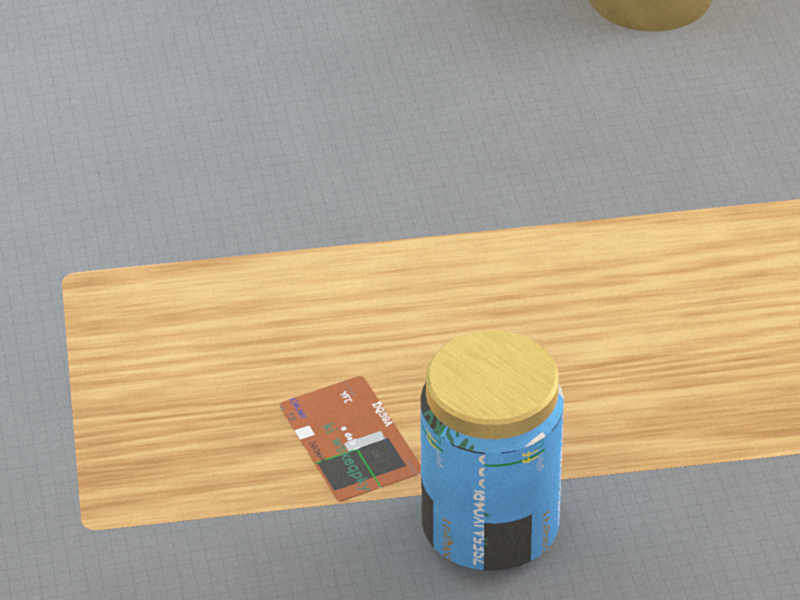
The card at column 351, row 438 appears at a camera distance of six feet.
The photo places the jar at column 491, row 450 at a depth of five feet.
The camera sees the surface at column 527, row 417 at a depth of five feet.
